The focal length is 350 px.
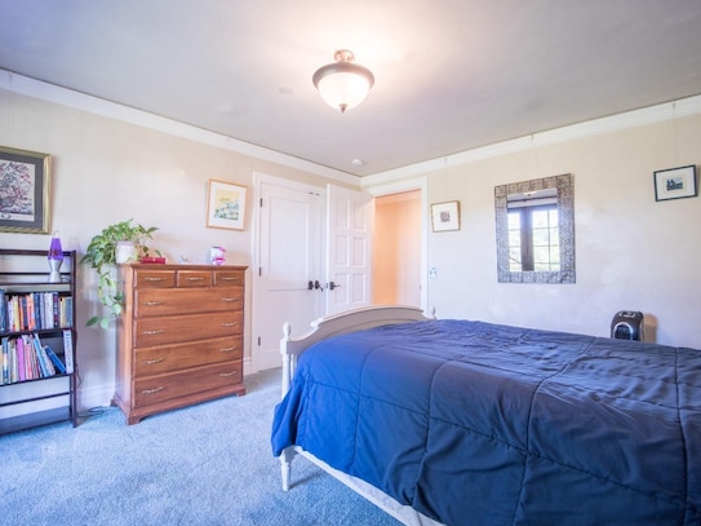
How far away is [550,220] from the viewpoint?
3.43 m

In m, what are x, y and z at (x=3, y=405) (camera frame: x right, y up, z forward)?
(-2.28, -0.93, 2.15)

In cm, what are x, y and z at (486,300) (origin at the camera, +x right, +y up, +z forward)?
(143, -40, 378)

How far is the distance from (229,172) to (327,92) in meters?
1.83

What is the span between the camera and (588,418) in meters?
1.01

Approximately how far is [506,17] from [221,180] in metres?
2.68

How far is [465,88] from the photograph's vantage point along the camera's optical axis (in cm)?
260

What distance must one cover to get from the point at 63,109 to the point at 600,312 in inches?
184

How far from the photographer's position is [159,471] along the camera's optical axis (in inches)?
73.2

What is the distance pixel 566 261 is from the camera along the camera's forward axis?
131 inches

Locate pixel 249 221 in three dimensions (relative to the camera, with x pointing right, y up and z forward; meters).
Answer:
(-1.09, 0.44, 3.70)

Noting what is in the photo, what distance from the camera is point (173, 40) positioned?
2.03m

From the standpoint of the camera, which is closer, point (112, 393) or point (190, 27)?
point (190, 27)

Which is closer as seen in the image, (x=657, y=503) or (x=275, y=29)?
(x=657, y=503)

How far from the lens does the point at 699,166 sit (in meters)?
2.79

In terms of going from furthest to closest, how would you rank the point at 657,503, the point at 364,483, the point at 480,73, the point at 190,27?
the point at 480,73
the point at 190,27
the point at 364,483
the point at 657,503

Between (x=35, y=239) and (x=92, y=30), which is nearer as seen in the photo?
(x=92, y=30)

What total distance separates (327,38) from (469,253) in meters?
2.67

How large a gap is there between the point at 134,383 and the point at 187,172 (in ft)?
6.26

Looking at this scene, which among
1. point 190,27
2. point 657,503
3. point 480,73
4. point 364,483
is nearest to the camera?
point 657,503

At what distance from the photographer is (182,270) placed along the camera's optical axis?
104 inches

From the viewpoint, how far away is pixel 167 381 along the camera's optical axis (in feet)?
8.39

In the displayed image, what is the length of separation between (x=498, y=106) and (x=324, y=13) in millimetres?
1698
